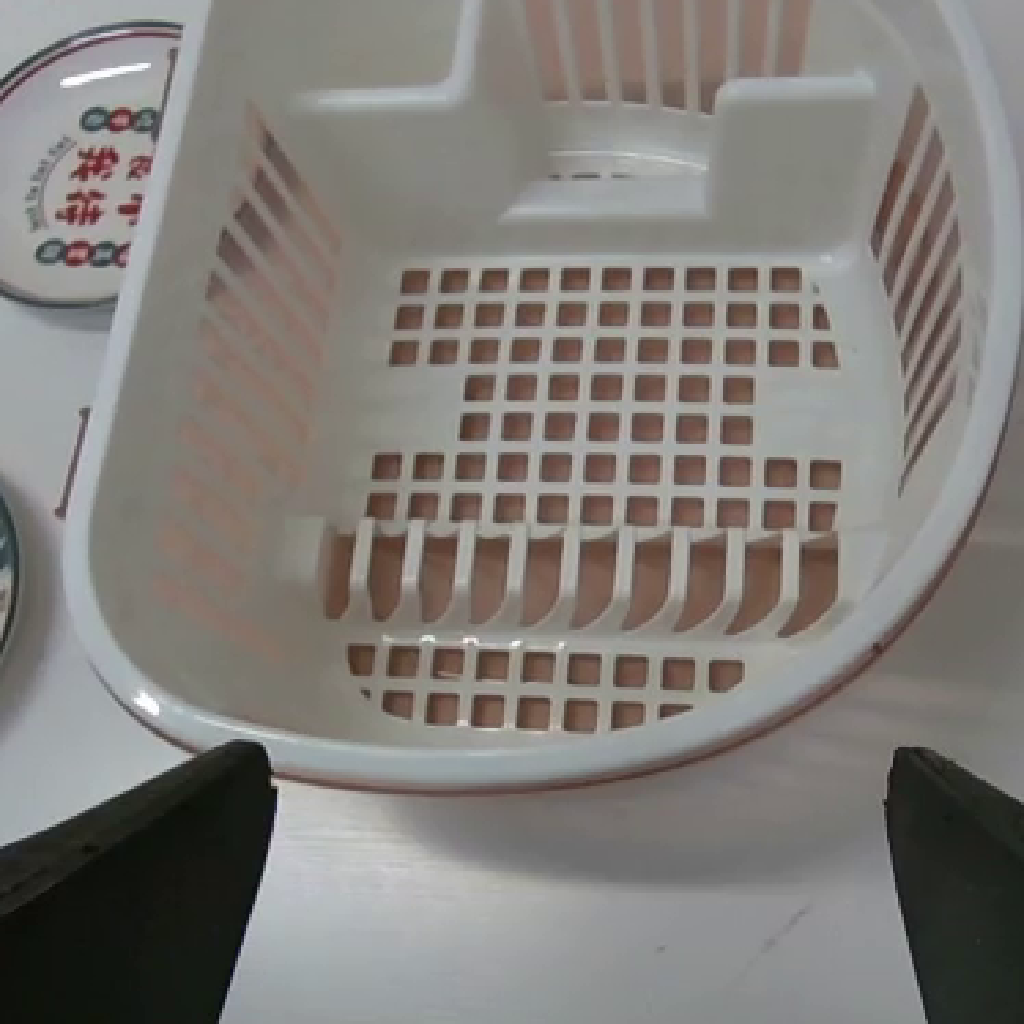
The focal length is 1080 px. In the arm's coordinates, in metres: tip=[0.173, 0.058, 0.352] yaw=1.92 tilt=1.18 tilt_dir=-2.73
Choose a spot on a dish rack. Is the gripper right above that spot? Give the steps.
Dish rack: at (565, 354)
Where the gripper would land: (710, 906)
Gap right in the image ~ -0.068 m
Gap up in the image ~ 0.275 m
Image right, in the arm's axes = (cos(yaw), sin(yaw)) = (cos(1.92), sin(1.92)) = (-0.342, 0.940)
Image up, in the arm's axes = (-sin(yaw), cos(yaw)) = (-0.940, -0.342)
Move = gap right * image right + gap up * image up = -0.068 * (-0.342, 0.940) + 0.275 * (-0.940, -0.342) = (-0.235, -0.158) m
New position = tip + move = (0.173, 0.058) + (-0.235, -0.158) = (-0.062, -0.100) m
Distance to move = sqrt((-0.235)**2 + (-0.158)**2) = 0.283 m
Lined up (within 0.02 m)? 0.283 >= 0.02, so no
